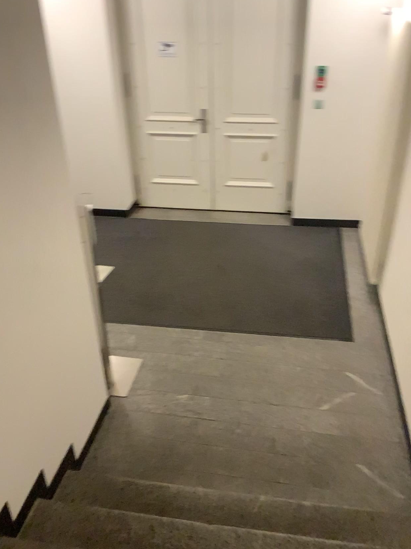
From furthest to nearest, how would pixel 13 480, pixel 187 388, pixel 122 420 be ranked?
pixel 187 388, pixel 122 420, pixel 13 480

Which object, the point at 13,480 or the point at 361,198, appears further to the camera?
the point at 361,198

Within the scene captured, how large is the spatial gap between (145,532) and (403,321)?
5.99ft

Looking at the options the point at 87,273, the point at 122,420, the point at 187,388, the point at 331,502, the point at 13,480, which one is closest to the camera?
the point at 13,480

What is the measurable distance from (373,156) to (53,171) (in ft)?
8.35

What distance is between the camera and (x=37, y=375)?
2.50 m

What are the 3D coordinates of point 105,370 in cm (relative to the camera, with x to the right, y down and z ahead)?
(-68, 65, 354)

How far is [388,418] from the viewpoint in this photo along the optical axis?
3372 millimetres

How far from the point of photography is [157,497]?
106 inches

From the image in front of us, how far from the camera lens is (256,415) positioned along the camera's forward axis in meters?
3.42

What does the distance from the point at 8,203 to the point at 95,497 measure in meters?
1.53

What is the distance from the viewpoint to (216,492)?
9.17 feet

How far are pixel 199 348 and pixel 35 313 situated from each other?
71.0 inches

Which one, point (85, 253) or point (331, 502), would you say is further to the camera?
point (85, 253)

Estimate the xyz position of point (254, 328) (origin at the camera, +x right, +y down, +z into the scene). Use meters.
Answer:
(0.39, 0.43, 4.21)

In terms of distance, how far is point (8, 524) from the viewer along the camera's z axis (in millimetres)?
2293

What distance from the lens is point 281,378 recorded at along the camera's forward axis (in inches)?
147

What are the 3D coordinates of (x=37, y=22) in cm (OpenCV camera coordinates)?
(-71, -107, 227)

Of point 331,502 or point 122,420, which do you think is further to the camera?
point 122,420

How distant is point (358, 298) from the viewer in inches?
179

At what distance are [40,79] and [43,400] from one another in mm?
1487

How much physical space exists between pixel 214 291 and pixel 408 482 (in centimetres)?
235

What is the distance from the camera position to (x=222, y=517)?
259cm
